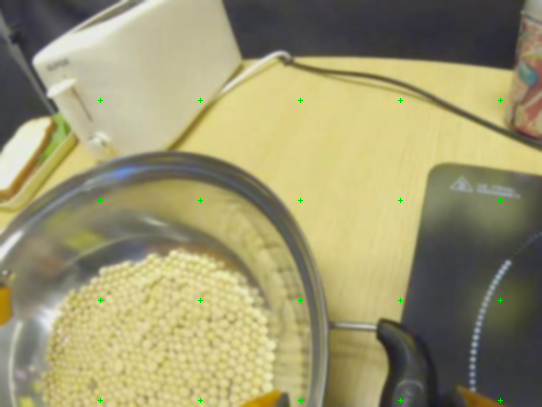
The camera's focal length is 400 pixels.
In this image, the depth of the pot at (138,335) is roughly 226mm.
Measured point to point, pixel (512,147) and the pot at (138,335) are 336mm apart.
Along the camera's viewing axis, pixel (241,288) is 223mm out.
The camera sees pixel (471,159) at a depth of 295mm.
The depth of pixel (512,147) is 295mm.
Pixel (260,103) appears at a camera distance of 438mm.
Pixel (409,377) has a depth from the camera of 128mm.
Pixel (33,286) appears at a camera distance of 238mm.
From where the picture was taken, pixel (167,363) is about 208mm away.
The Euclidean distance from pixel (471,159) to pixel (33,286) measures 357mm.
